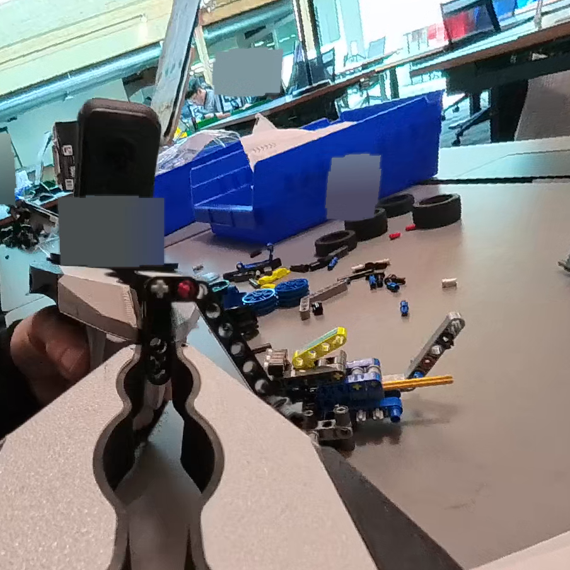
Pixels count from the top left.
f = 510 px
The point at column 41, row 547 has a depth from the camera of 0.062 m.
The point at column 567, row 98 appears at a camera distance of 2.880 m.
The distance between the lens and the point at column 505, row 50 is 2.116 m.
The vector from the point at column 505, row 50 to the point at column 193, row 112 has a length of 3.016 m.
The estimated depth of the point at column 251, row 260 from the camera is 0.659 m.
The scene depth at the point at column 208, row 413 is 0.100 m.
In camera coordinates, the point at column 145, row 359 has a depth of 0.149 m.
